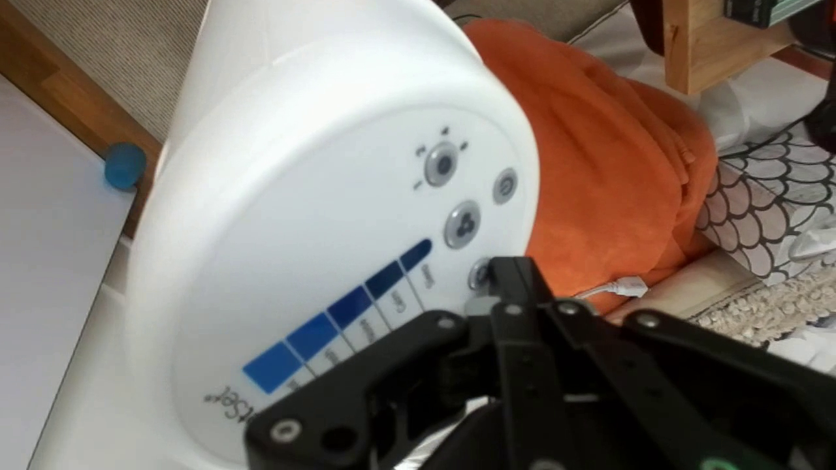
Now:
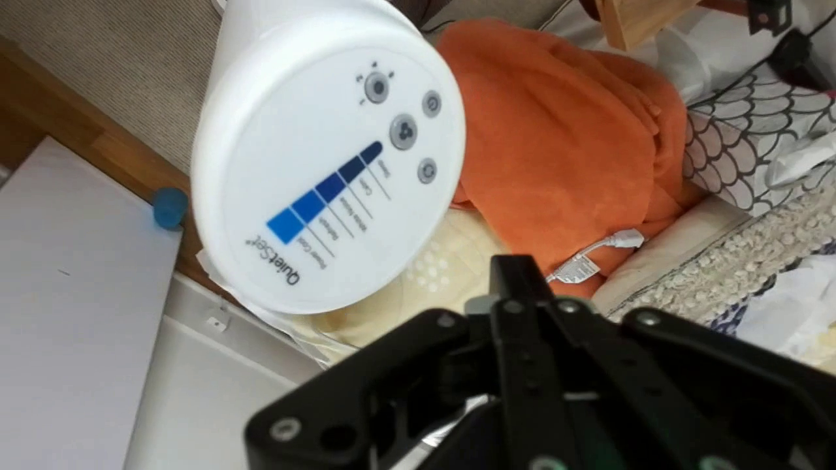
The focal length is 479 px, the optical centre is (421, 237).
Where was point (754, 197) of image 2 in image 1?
[773, 266]
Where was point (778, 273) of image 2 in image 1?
[773, 340]
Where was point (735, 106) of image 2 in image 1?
[769, 165]
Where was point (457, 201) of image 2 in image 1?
hidden
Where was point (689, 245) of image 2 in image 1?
[691, 301]
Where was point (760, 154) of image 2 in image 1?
[792, 224]
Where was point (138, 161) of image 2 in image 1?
[93, 108]
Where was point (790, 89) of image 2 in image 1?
[829, 156]
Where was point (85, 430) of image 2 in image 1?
out of view
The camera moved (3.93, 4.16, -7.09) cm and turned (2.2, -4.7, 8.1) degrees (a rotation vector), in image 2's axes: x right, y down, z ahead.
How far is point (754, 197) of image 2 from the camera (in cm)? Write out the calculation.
Same point in image 1: (773, 266)
Lens distortion: small
With the camera's turn undone = (773, 266) rotated by (-2.2, 4.7, -8.1) degrees = (840, 231)
Shift in x = 840 - 754 = 86 px
Pixels from centre = 840 - 421 = 419 px
Depth = (focal length · move right - pixels from centre · move ahead) / shift = (479 · 3.93 - 419 · (-7.09)) / 86 = (1882.47 - (-2970.71)) / 86 = 4853.18 / 86 = 56.4 cm
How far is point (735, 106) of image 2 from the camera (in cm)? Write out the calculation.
Same point in image 1: (769, 165)
Lens distortion: small
With the camera's turn undone = (769, 165) rotated by (-2.2, 4.7, -8.1) degrees = (816, 126)
Shift in x = 816 - 735 = 81 px
Pixels from centre = 816 - 421 = 395 px
Depth = (focal length · move right - pixels from centre · move ahead) / shift = (479 · 3.93 - 395 · (-7.09)) / 81 = (1882.47 - (-2800.55)) / 81 = 4683.02 / 81 = 57.8 cm
